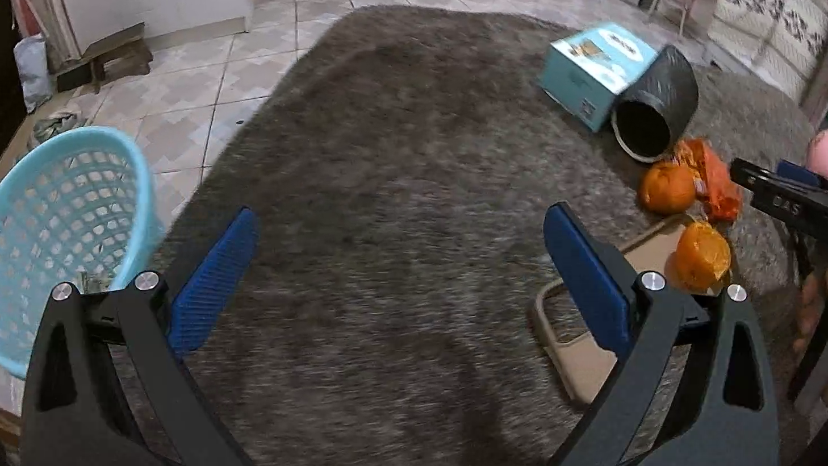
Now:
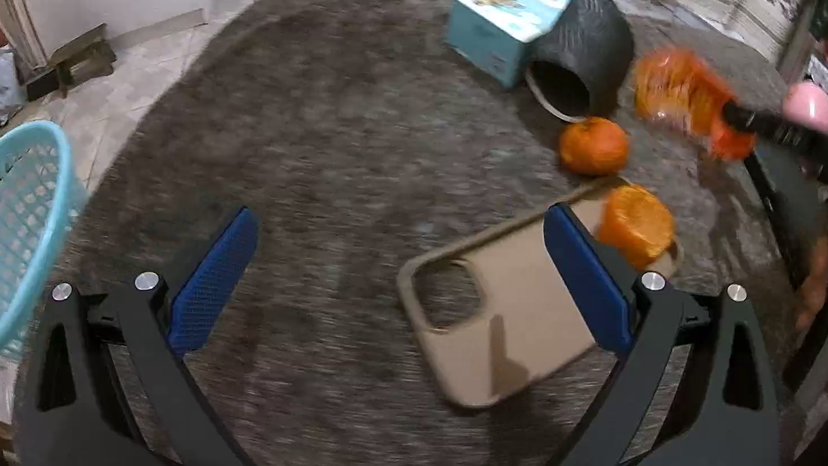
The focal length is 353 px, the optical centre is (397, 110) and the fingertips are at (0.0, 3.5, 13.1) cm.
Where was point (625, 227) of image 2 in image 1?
[692, 256]
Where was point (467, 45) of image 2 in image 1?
[560, 90]
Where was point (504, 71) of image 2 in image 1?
[593, 117]
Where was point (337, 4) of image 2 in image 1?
[430, 38]
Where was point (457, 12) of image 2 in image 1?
[553, 58]
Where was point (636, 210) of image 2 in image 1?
[701, 242]
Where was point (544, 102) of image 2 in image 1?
[623, 145]
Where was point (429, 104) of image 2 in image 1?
[532, 144]
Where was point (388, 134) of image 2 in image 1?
[502, 172]
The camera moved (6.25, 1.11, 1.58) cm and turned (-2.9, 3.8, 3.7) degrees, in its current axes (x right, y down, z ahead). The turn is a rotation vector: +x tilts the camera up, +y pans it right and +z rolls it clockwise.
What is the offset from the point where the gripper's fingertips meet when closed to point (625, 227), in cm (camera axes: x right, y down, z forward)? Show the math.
Match in image 1: (692, 256)
Lens distortion: too large to triangulate
Depth by eye ≈ 13.3 cm
Right of the camera ≈ 10.7 cm
Down from the camera ≈ 5.5 cm
From the fingertips = (right, down, depth) - fingertips = (10.7, 5.5, 13.3) - (0.0, 3.5, 13.1) = (10.7, 2.0, 0.2) cm
Would the fingertips close on that exact spot? no
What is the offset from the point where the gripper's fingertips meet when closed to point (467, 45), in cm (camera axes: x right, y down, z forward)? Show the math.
Match in image 1: (560, 90)
Lens distortion: too large to triangulate
Depth by eye ≈ 26.7 cm
Right of the camera = (x - centre x) · depth / focal length = (467 - 397) · 26.7 / 353 = 5.3 cm
Down from the camera = (y - centre y) · depth / focal length = (45 - 110) · 26.7 / 353 = -4.9 cm
From the fingertips = (right, down, depth) - fingertips = (5.3, -4.9, 26.7) - (0.0, 3.5, 13.1) = (5.3, -8.4, 13.6) cm
Would the fingertips close on that exact spot? no
